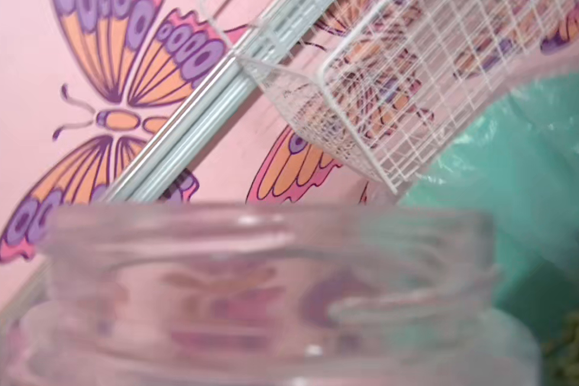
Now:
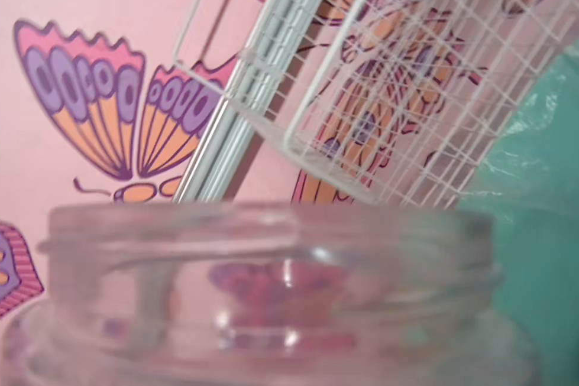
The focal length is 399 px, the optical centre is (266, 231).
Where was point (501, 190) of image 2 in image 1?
[443, 187]
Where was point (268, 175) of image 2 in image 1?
[243, 143]
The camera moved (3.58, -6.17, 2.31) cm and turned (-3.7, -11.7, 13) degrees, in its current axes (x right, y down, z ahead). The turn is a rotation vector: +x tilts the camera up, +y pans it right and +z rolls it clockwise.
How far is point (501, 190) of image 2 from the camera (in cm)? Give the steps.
Match in image 1: (443, 187)
Lens distortion: small
Without the rotation = (443, 187) rotated by (3.7, 11.7, -13) degrees = (534, 100)
Shift in y = 100 - 190 = -90 px
Pixels from centre = 100 - 231 = -131 px
Depth = (focal length * move down - pixels from centre * move ahead) / shift = (399 * (-6.17) - (-131) * 2.31) / (-90) = (-2461.83 - (-302.61)) / (-90) = -2159.22 / (-90) = 24.0 cm
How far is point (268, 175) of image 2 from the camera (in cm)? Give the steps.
Match in image 1: (243, 143)
Lens distortion: small
Without the rotation = (243, 143) rotated by (3.7, 11.7, -13) degrees = (302, 114)
Shift in y = 114 - 175 = -61 px
Pixels from centre = 114 - 231 = -117 px
Depth = (focal length * move down - pixels from centre * move ahead) / shift = (399 * (-6.17) - (-117) * 2.31) / (-61) = (-2461.83 - (-270.27)) / (-61) = -2191.56 / (-61) = 35.9 cm
